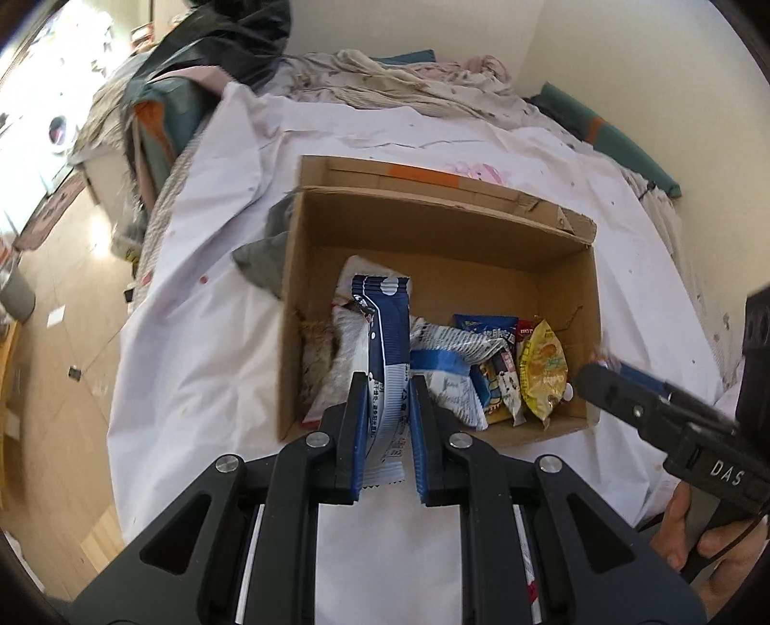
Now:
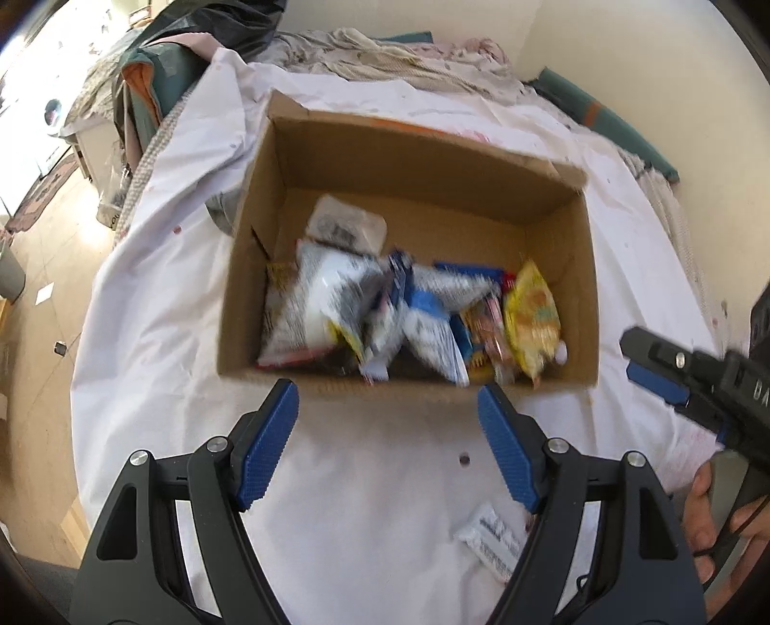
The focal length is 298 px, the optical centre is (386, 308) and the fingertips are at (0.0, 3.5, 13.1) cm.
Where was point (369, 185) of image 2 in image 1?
[394, 245]
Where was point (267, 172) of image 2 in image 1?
[303, 240]
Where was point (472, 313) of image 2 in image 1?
[489, 363]
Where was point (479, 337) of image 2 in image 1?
[496, 384]
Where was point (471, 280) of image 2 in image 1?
[489, 336]
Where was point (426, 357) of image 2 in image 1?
[451, 409]
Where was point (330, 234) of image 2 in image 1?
[361, 295]
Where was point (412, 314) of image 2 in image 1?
[439, 373]
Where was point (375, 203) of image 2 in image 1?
[398, 259]
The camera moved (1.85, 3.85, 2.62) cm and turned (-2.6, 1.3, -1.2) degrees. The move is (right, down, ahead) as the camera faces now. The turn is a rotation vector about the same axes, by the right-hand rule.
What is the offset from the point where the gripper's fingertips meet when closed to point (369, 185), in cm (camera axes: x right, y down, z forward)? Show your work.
In image 1: (394, 245)
Lens distortion: too large to triangulate
Depth ≈ 26.4 cm
Right of the camera ≈ -1.6 cm
Down from the camera ≈ -11.6 cm
From the fingertips = (right, down, depth) − fingertips = (-1.6, -11.6, 26.4) − (0.0, 3.5, 13.1) = (-1.6, -15.1, 13.3) cm
Between the fingers? no
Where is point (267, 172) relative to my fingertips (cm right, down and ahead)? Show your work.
In image 1: (303, 240)
Lens distortion: too large to triangulate
Depth ≈ 19.2 cm
Right of the camera ≈ -8.9 cm
Down from the camera ≈ -10.1 cm
From the fingertips = (right, down, depth) − fingertips = (-8.9, -10.1, 19.2) − (0.0, 3.5, 13.1) = (-8.9, -13.6, 6.1) cm
Between the fingers? no
